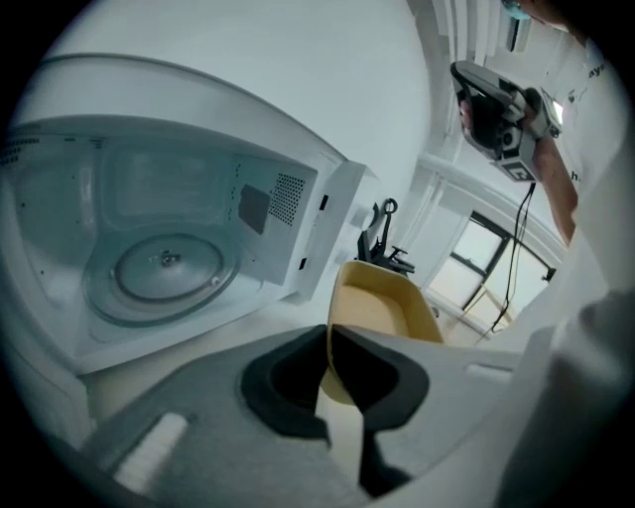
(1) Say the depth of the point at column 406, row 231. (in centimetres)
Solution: 282.8
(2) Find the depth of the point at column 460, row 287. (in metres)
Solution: 2.614
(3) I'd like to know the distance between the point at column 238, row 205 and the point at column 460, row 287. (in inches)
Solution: 161.9
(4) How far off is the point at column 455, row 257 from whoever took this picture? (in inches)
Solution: 103.1
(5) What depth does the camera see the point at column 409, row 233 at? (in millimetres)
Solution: 2784
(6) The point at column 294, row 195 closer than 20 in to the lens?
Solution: yep
